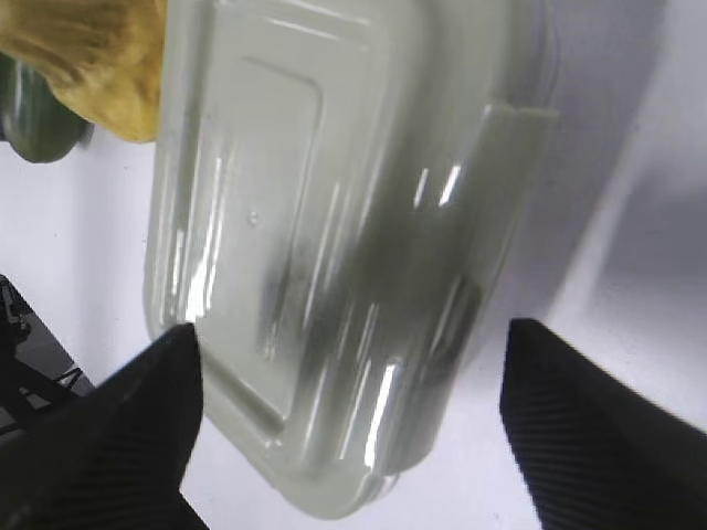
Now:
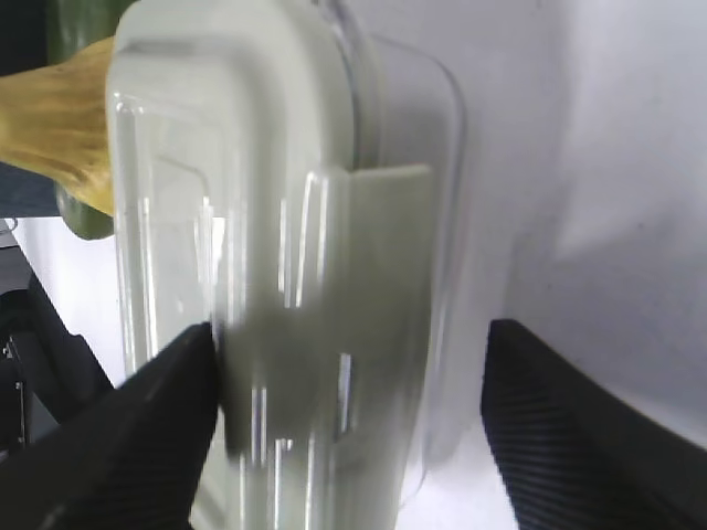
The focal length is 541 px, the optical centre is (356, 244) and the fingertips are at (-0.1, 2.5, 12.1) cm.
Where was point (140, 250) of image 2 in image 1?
[197, 155]
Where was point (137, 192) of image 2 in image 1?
[204, 93]
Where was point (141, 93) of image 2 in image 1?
out of view
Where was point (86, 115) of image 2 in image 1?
[94, 9]
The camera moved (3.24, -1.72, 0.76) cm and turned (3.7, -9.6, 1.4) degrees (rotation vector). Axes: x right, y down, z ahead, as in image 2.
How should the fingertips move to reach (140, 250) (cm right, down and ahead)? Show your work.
Match in image 1: (197, 155)
Lens distortion: small
With the camera's turn undone = (197, 155) rotated by (-3.7, 9.6, -1.4) degrees = (291, 196)
Parallax in x = 291 - 140 = 151 px
Pixels from centre = 291 - 356 = -65 px
Depth = (focal length · move right - pixels from centre · move ahead) / parallax = (541 · 3.24 - (-65) · 0.76) / 151 = (1752.84 - (-49.4)) / 151 = 1802.24 / 151 = 11.9 cm
Right of the camera = (x - centre x) · depth / focal length = (140 - 356) · 11.9 / 541 = -4.8 cm
Down from the camera = (y - centre y) · depth / focal length = (250 - 244) · 11.9 / 541 = 0.1 cm
From the fingertips = (right, down, depth) - fingertips = (-4.8, 0.1, 11.9) - (-0.1, 2.5, 12.1) = (-4.7, -2.4, -0.2) cm
Between the fingers? no
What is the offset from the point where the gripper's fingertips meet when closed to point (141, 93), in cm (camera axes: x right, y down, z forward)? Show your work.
Match in image 1: out of view, so can't triangulate
Depth by eye ≈ 11.3 cm
Right of the camera = (x - centre x) · depth / focal length = (141 - 356) · 11.3 / 541 = -4.5 cm
Down from the camera = (y - centre y) · depth / focal length = (93 - 244) · 11.3 / 541 = -3.2 cm
From the fingertips = (right, down, depth) - fingertips = (-4.5, -3.2, 11.3) - (-0.1, 2.5, 12.1) = (-4.4, -5.7, -0.8) cm
Between the fingers? no
